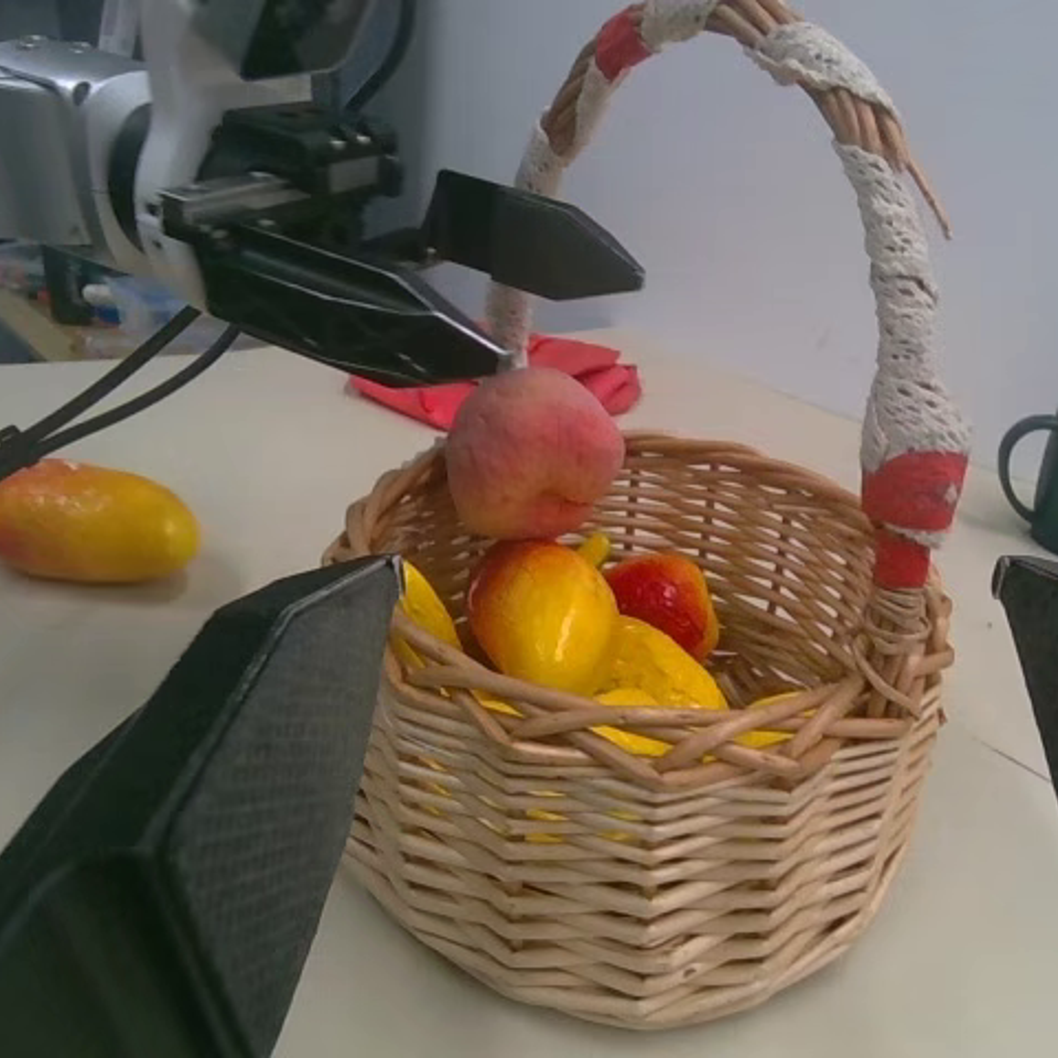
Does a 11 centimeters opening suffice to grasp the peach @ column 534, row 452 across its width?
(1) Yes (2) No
(1)
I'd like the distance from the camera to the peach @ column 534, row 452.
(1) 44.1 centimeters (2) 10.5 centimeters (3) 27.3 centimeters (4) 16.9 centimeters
(3)
